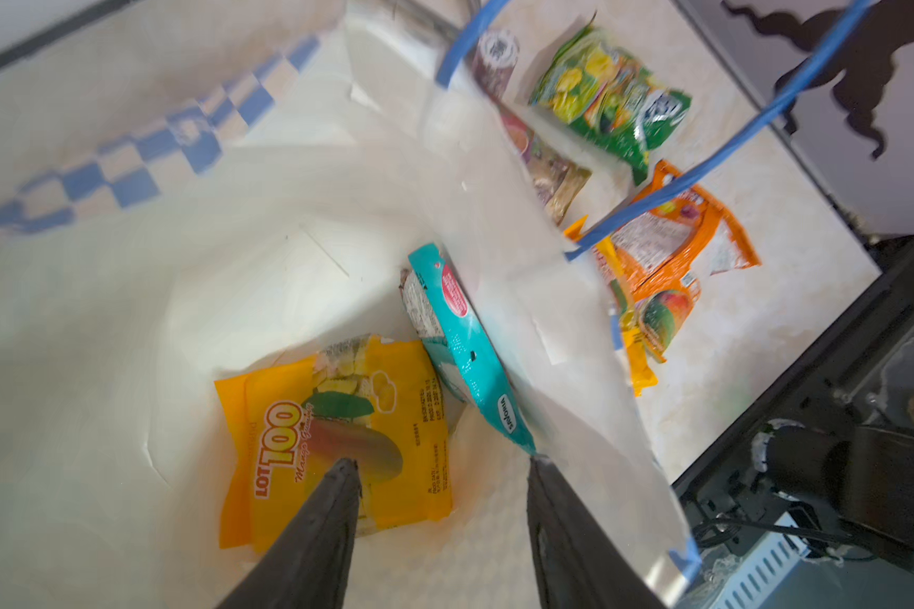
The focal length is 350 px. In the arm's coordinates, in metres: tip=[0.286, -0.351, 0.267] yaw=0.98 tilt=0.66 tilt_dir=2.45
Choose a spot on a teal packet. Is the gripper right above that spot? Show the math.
Teal packet: pixel (438, 308)
Spot straight below the gripper: (416, 394)
Gap right in the image ≈ 0.009 m
Gap up in the image ≈ 0.054 m
Image right, in the arm's axes = (cos(yaw), sin(yaw)) = (cos(0.98), sin(0.98)) = (0.557, 0.830)
Image up, in the arm's axes = (-sin(yaw), cos(yaw)) = (-0.830, 0.557)
Move = gap right × image right + gap up × image up = 0.009 × (0.557, 0.830) + 0.054 × (-0.830, 0.557) = (-0.040, 0.038) m
Goal = tip + move = (0.286, -0.351) + (-0.040, 0.038) = (0.246, -0.313) m
Length of the move = √((-0.040)² + 0.038²) = 0.055 m
Lined up (within 0.02 m)? 0.055 ≥ 0.02, so no
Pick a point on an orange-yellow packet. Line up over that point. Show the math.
Orange-yellow packet: pixel (354, 404)
Spot straight below the gripper: (416, 394)
Gap right in the image ≈ -0.051 m
Gap up in the image ≈ -0.009 m
Image right, in the arm's axes = (cos(yaw), sin(yaw)) = (cos(0.98), sin(0.98)) = (0.557, 0.830)
Image up, in the arm's axes = (-sin(yaw), cos(yaw)) = (-0.830, 0.557)
Move = gap right × image right + gap up × image up = -0.051 × (0.557, 0.830) + (-0.009) × (-0.830, 0.557) = (-0.021, -0.047) m
Goal = tip + move = (0.286, -0.351) + (-0.021, -0.047) = (0.265, -0.398) m
Length of the move = √((-0.021)² + (-0.047)²) = 0.051 m
Already lined up (within 0.02 m)? 0.051 ≥ 0.02, so no
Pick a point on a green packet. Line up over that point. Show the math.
Green packet: pixel (599, 89)
Spot straight below the gripper: (416, 394)
Gap right in the image ≈ 0.184 m
Gap up in the image ≈ 0.274 m
Image right, in the arm's axes = (cos(yaw), sin(yaw)) = (cos(0.98), sin(0.98)) = (0.557, 0.830)
Image up, in the arm's axes = (-sin(yaw), cos(yaw)) = (-0.830, 0.557)
Move = gap right × image right + gap up × image up = 0.184 × (0.557, 0.830) + 0.274 × (-0.830, 0.557) = (-0.125, 0.305) m
Goal = tip + move = (0.286, -0.351) + (-0.125, 0.305) = (0.161, -0.046) m
Length of the move = √((-0.125)² + 0.305²) = 0.330 m
Already lined up (within 0.02 m)? 0.330 ≥ 0.02, so no
